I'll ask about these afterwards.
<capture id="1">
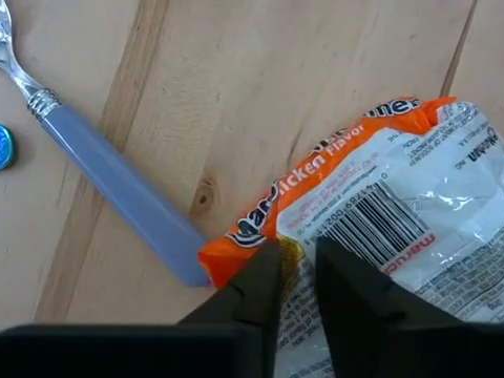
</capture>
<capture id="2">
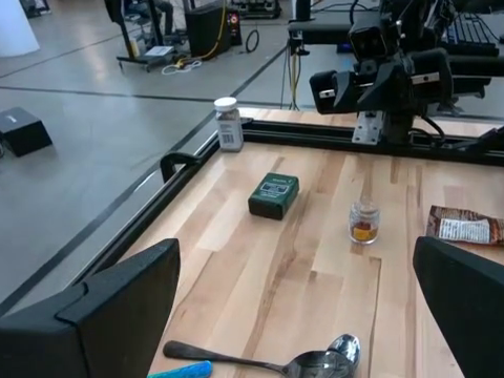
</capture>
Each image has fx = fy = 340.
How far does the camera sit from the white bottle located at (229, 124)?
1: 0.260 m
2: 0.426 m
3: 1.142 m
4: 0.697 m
4
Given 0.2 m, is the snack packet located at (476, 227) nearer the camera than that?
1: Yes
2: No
2
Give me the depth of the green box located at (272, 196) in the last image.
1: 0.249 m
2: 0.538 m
2
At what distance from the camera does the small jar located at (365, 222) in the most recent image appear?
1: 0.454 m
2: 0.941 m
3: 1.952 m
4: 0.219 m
1
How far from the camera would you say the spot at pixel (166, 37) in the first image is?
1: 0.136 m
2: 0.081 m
1
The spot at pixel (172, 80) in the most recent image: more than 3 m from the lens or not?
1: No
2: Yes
2
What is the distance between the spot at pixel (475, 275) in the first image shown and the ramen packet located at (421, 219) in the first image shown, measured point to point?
0.022 m
